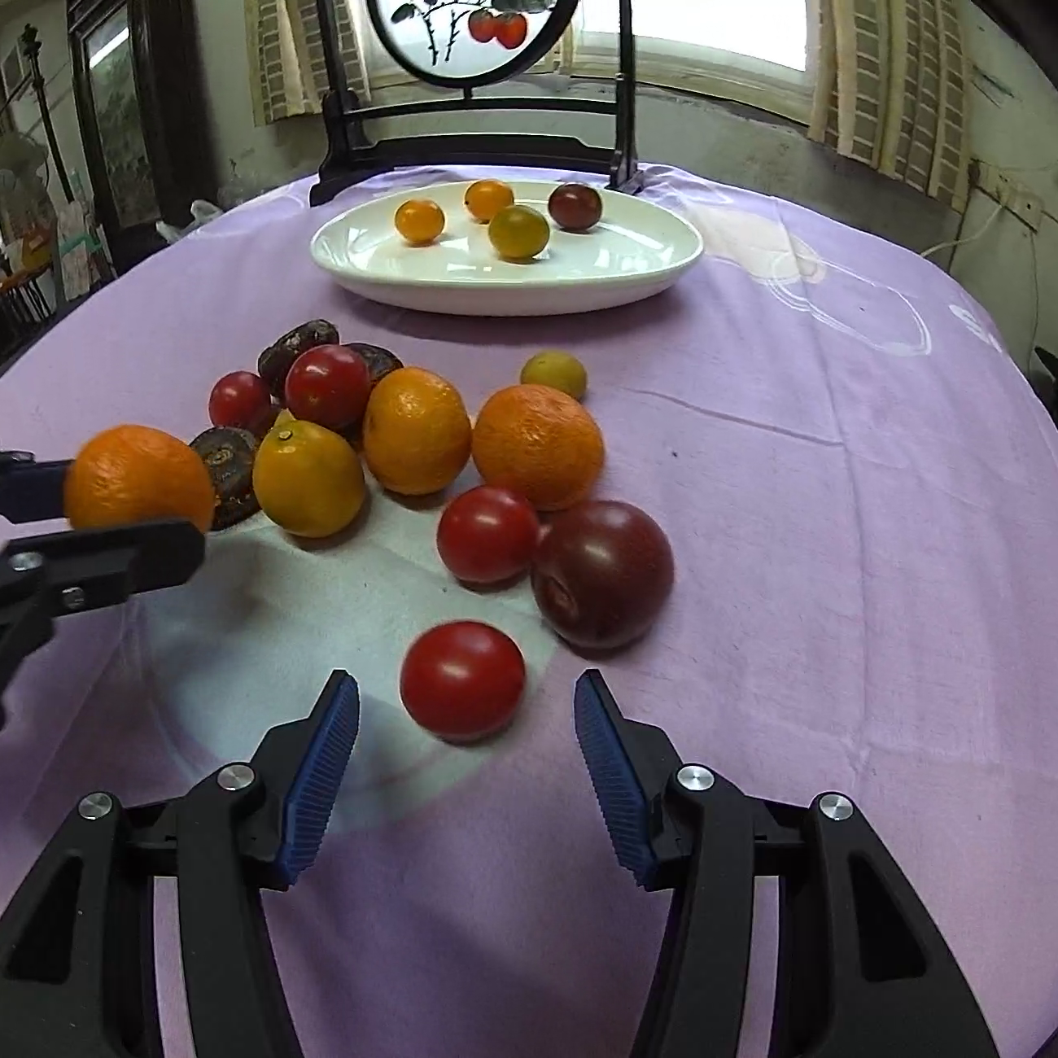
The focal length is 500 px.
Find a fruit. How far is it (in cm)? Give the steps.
Pixel: (539, 446)
Endpoints: (479, 414), (597, 476)
Size in the image = sqrt((597 - 479)**2 + (476 - 414)**2) = 133 px
Real size ~ 4.2 cm
Distance from the camera = focal length * real size / size in the image = 500 * 4.2 / 133 = 15.8 cm
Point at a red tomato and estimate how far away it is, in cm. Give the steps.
Pixel: (463, 674)
Endpoints: (400, 681), (524, 681)
Size in the image = 524 - 400 = 124 px
Real size ~ 3.0 cm
Distance from the camera = focal length * real size / size in the image = 500 * 3.0 / 124 = 12.1 cm
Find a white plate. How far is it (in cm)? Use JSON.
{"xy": [639, 247], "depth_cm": 29.1}
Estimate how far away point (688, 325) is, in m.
0.239
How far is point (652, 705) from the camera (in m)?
0.126
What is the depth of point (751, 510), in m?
0.163
